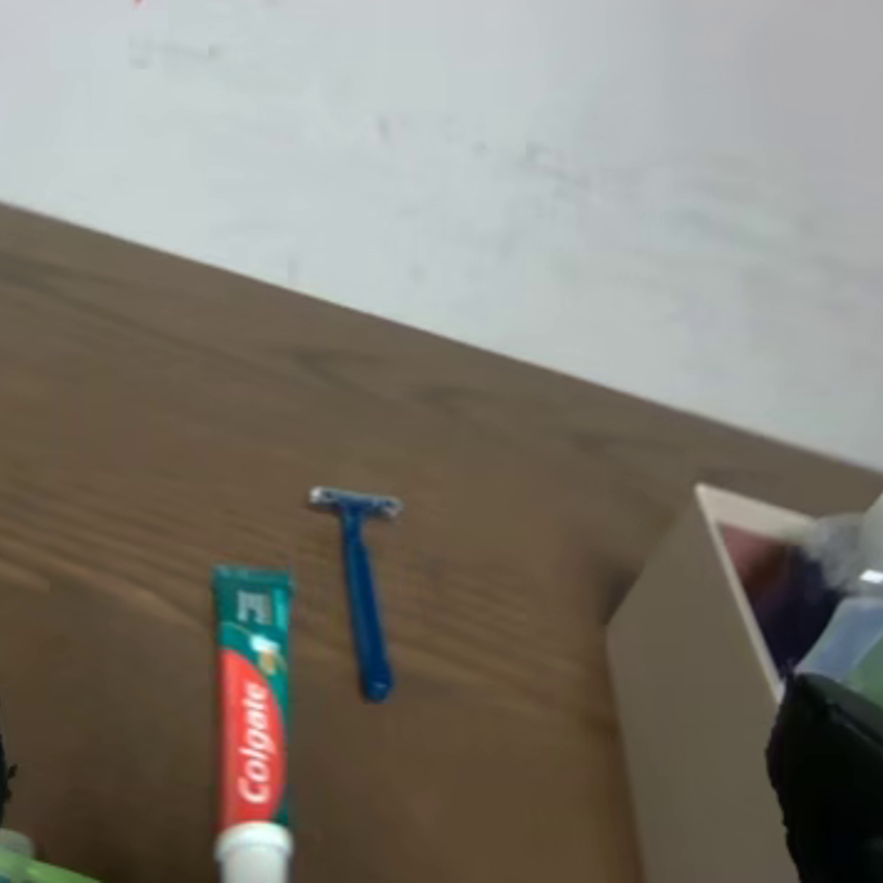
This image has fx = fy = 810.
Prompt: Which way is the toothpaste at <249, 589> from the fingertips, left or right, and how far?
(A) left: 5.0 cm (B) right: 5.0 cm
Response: A

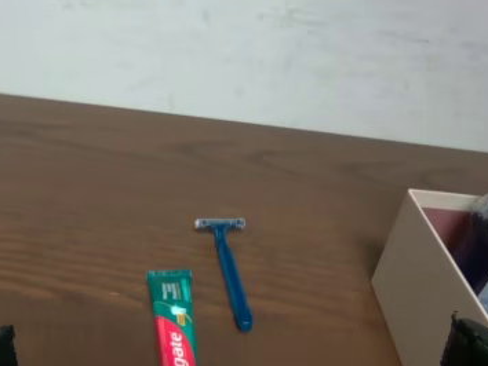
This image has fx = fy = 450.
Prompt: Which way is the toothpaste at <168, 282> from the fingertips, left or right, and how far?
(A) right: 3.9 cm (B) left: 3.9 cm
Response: B

